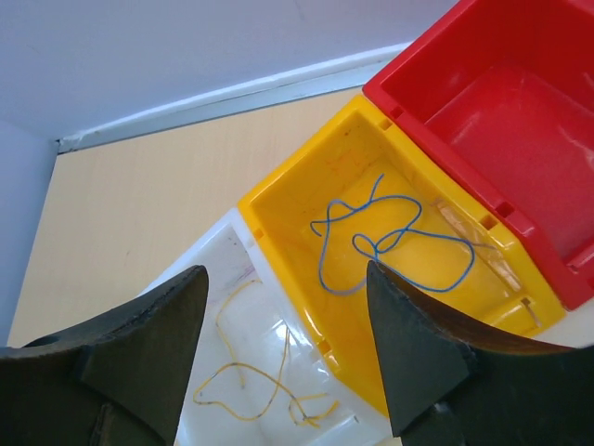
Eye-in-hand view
nearer the camera? the red bin at column 502, row 111 or the spot at column 165, row 288
spot at column 165, row 288
nearer the camera? the yellow bin at column 303, row 204 or the spot at column 375, row 126
spot at column 375, row 126
nearer the camera? the white bin at column 208, row 256 or the spot at column 467, row 422
spot at column 467, row 422
nearer the camera? the spot at column 221, row 380 or the spot at column 297, row 260
spot at column 297, row 260
